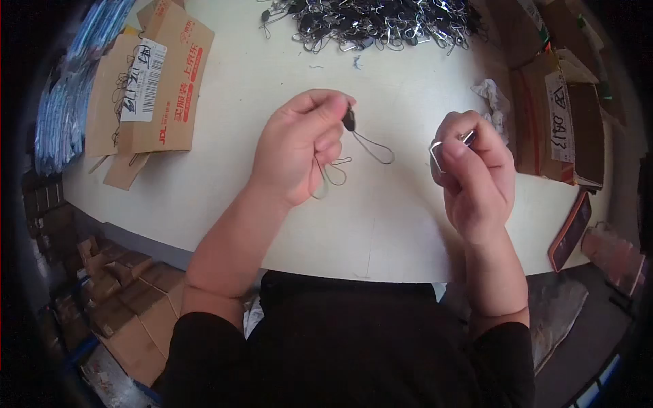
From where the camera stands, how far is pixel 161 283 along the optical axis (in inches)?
47.89

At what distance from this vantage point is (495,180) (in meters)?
0.107

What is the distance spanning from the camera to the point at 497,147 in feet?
0.339

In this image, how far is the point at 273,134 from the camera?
160mm

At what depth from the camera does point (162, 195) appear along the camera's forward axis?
269 mm

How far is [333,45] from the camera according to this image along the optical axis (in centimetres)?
20.4

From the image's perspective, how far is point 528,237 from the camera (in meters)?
0.220

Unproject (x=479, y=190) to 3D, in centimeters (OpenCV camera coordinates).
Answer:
(8.6, -0.9, 10.4)

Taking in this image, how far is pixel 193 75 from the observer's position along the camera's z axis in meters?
0.205

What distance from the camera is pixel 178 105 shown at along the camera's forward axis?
0.198 m

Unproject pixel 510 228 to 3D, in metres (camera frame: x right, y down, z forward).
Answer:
(0.248, 0.032, 0.220)

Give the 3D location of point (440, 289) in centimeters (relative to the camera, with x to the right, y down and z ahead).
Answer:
(24.1, 19.3, 41.2)
